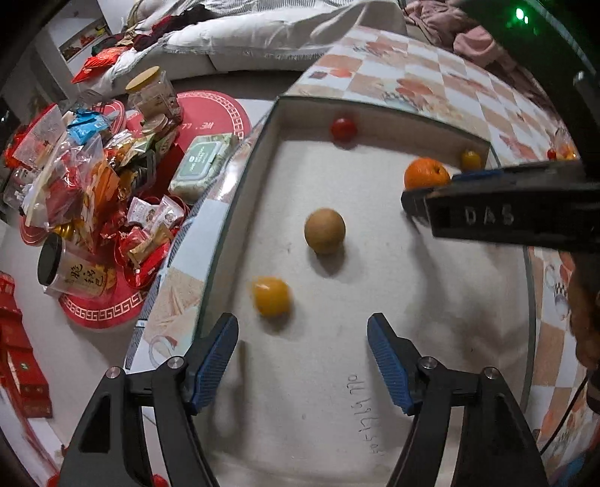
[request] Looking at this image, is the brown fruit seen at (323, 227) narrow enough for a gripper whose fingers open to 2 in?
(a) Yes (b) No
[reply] a
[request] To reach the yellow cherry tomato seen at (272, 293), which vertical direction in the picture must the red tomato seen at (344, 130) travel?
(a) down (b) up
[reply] a
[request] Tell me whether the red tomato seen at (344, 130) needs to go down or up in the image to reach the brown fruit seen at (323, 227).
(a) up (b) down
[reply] b
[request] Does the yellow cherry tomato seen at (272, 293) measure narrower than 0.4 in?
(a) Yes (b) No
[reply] b
